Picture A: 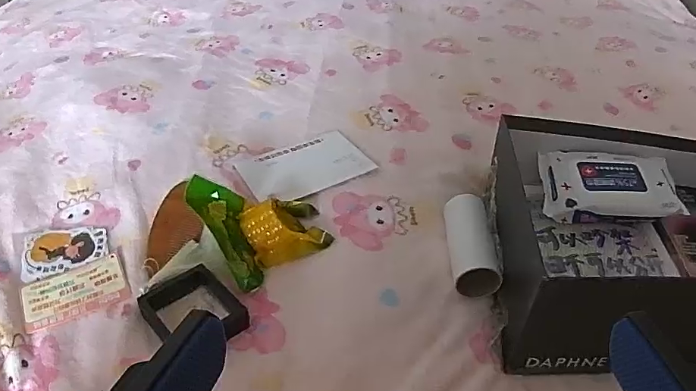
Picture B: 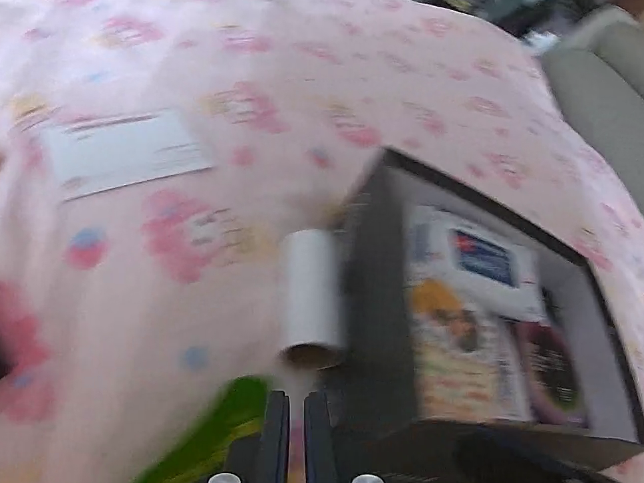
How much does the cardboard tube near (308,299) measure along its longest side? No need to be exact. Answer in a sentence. It's 11 centimeters long.
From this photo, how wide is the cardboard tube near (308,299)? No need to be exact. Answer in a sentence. It's about 4 centimeters across.
